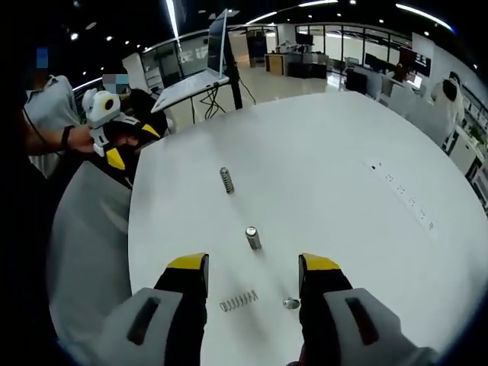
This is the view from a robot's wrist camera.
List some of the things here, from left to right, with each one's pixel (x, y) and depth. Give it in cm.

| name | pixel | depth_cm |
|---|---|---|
| laptop | [213, 76] | 46.9 |
| silver metal cylinder | [224, 172] | 27.3 |
| metal spring | [245, 299] | 18.6 |
| silver metal cylinder | [252, 234] | 19.4 |
| silver metal cylinder | [289, 303] | 17.1 |

